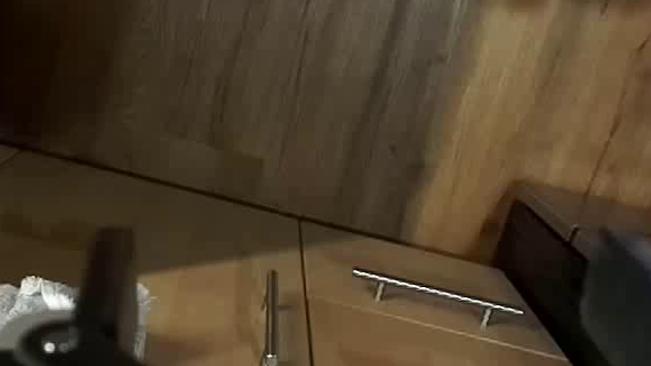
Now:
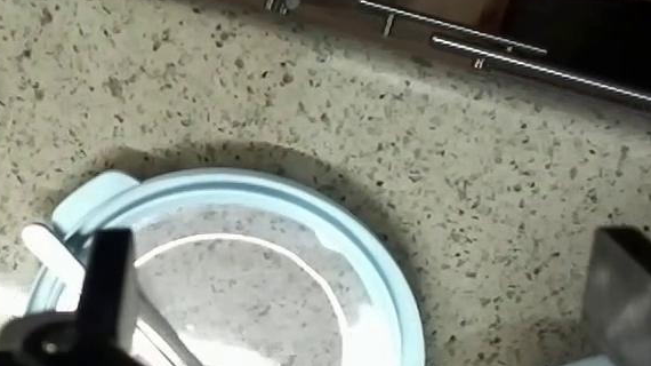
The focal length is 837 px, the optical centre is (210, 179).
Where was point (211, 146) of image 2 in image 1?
out of view
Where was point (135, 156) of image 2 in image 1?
out of view
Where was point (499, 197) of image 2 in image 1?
out of view
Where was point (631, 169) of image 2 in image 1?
out of view
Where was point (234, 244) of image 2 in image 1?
out of view
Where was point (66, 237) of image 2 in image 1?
out of view
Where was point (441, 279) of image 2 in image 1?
out of view
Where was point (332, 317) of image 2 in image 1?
out of view
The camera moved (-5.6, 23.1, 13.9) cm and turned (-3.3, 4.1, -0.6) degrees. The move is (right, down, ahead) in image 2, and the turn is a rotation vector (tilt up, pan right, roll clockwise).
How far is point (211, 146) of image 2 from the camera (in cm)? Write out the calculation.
In image 1: out of view, so can't triangulate
Depth ≈ 37.3 cm
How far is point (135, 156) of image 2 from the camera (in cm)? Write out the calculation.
In image 1: out of view, so can't triangulate
Depth ≈ 37.5 cm
